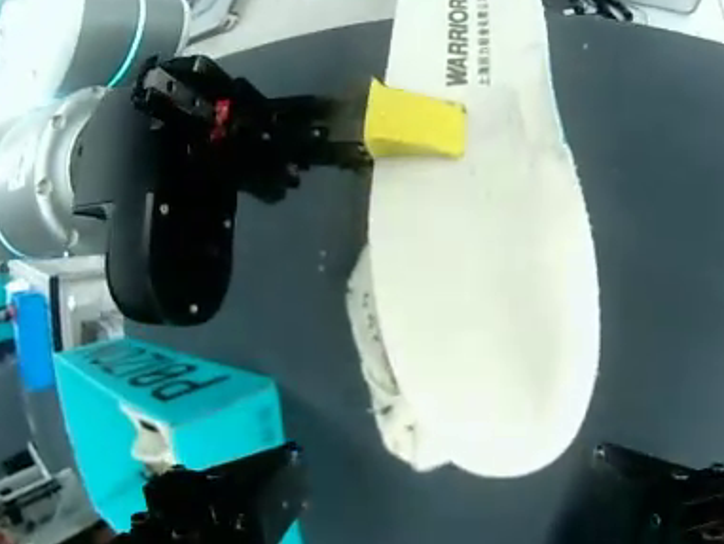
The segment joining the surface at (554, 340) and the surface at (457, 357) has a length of 3.5 centimetres.
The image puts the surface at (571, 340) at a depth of 12.5 centimetres.
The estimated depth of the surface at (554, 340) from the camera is 12.7 centimetres.
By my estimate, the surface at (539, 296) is 13.0 centimetres from the camera.
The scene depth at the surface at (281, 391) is 44.4 centimetres.
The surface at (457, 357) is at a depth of 13.7 centimetres.
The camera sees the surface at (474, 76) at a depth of 14.4 centimetres.
